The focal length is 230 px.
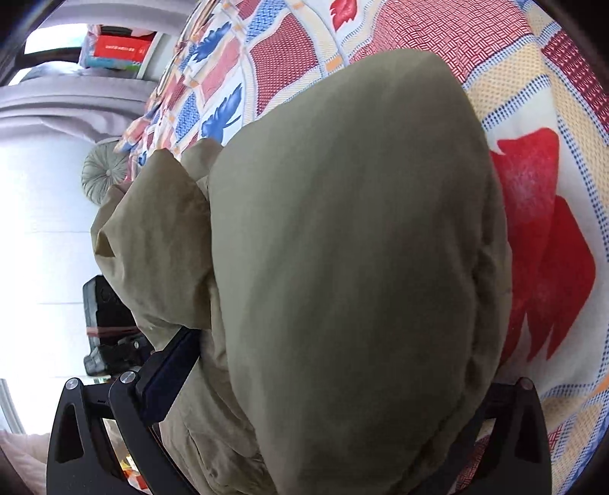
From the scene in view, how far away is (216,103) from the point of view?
310 mm

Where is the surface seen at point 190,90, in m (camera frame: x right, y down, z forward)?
(-0.240, -0.381, 0.382)

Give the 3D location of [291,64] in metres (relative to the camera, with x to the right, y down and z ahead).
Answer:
(-0.007, -0.201, 0.178)

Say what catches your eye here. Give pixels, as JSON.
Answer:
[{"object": "red box", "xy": [118, 50]}, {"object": "round grey cushion", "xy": [103, 175]}]

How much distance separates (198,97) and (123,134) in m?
0.74

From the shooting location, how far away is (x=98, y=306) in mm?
187

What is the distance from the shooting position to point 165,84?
53.8 centimetres

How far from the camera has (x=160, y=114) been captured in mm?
577

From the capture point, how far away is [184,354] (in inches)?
3.58

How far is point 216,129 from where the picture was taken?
0.961 feet

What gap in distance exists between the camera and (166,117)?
45.1 cm

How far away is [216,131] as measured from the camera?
0.29m
